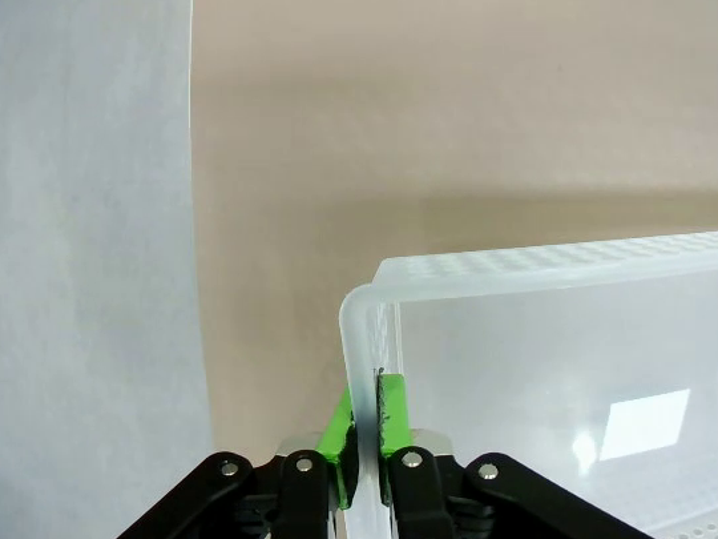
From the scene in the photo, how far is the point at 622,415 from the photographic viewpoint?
0.223 m

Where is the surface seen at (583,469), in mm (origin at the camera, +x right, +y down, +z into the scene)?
(121, 108, 226)

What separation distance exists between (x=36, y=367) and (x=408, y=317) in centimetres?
156.2

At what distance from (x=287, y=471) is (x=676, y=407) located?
0.750ft

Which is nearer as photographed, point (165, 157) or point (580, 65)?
point (580, 65)

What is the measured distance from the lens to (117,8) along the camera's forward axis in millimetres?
996

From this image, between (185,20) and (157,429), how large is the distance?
1.118 meters

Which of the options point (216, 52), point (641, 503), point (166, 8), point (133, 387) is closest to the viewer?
point (216, 52)

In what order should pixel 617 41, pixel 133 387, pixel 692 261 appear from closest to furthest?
pixel 692 261, pixel 617 41, pixel 133 387

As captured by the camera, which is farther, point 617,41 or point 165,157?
point 165,157

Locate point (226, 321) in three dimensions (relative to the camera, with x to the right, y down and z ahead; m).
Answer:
(-0.067, 0.026, 0.237)

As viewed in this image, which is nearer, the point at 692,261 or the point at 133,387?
the point at 692,261

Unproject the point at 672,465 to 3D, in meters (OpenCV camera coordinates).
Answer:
(0.185, 0.116, 0.226)

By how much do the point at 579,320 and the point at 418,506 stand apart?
15.6 centimetres

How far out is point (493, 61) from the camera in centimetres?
19.0

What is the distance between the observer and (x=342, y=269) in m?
0.222

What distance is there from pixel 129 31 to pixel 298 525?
1.259 metres

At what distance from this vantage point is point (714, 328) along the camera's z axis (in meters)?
0.208

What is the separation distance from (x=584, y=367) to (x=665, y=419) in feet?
0.227

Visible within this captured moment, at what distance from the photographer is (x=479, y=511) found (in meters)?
0.093

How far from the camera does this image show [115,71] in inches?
40.86

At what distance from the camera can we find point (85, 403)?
1306mm

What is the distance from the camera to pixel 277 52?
0.201 meters
